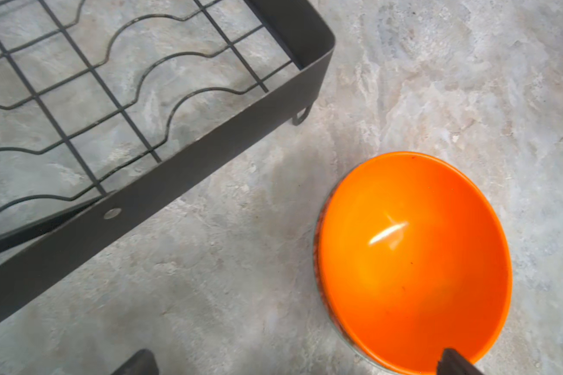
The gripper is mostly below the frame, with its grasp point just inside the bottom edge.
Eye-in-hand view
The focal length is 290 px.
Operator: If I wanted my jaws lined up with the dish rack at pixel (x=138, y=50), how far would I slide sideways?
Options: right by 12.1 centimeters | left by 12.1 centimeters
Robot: left by 12.1 centimeters
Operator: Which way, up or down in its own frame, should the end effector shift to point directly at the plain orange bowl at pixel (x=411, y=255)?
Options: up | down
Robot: down
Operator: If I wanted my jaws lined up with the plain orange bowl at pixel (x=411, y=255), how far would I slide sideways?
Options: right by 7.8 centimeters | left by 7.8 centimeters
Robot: right by 7.8 centimeters
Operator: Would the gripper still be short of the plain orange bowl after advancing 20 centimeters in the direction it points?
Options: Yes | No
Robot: No
